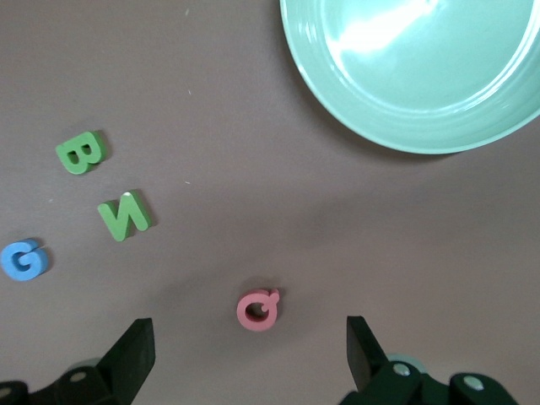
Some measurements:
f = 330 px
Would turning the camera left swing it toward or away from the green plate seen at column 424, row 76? away from
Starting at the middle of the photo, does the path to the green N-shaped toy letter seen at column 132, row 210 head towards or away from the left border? towards
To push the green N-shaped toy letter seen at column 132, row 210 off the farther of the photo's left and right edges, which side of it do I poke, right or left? left
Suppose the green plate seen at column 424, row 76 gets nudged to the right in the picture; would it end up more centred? no
